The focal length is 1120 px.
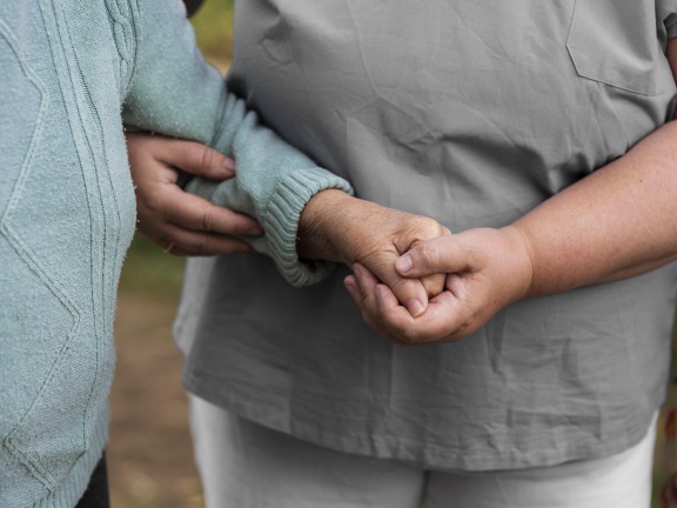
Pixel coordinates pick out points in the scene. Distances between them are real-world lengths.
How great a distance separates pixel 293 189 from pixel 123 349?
274cm

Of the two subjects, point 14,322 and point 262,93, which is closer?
point 14,322

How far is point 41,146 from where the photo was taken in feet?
3.55

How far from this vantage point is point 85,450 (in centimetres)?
125

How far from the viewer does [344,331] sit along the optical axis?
1495mm

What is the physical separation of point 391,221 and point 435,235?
0.06m

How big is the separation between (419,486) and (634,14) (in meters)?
0.74

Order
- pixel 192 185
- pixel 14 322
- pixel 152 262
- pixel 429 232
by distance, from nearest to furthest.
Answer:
pixel 14 322 < pixel 429 232 < pixel 192 185 < pixel 152 262

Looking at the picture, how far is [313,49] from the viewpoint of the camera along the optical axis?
1.38 m

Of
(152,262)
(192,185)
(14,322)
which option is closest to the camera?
(14,322)

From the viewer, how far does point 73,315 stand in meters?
1.14

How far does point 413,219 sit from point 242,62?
352mm

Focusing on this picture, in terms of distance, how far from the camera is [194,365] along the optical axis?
5.34ft

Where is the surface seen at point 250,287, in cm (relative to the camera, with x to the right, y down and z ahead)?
(-12, 5, 158)

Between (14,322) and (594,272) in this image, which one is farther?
(594,272)

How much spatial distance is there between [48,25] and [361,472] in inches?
31.5

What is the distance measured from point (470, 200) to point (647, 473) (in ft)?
1.91

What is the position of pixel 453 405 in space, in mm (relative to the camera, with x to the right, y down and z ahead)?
(151, 199, 1471)

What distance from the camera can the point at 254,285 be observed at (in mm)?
1572

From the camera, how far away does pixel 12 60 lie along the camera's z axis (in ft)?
3.48

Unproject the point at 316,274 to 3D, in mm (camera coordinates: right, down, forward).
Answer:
(-28, 27, 1448)

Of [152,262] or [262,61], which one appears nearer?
[262,61]

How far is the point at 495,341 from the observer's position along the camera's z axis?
1.46 metres
